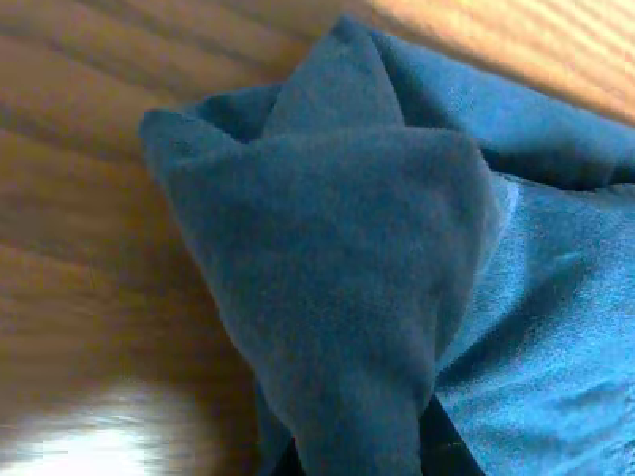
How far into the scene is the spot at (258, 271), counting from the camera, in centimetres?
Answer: 8.7 cm
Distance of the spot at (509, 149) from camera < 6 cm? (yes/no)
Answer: no
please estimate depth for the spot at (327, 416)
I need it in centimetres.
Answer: 7.5 cm
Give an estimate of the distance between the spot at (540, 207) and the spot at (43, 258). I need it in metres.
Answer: 0.120 m
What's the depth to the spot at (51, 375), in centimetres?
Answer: 10.1 cm
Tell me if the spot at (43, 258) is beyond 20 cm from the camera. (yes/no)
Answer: no
